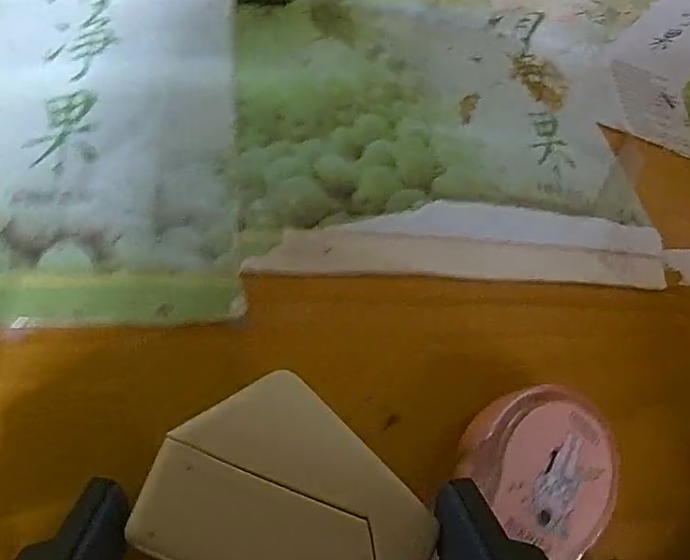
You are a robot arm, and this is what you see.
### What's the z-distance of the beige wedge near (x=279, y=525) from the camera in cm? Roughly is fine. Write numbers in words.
ten centimetres

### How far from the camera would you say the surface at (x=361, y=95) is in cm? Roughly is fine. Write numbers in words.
seventeen centimetres

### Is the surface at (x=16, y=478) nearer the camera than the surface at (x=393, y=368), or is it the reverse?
the surface at (x=16, y=478)

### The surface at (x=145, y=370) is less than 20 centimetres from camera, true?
yes

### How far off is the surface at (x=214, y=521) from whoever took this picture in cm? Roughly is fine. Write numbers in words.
ten centimetres

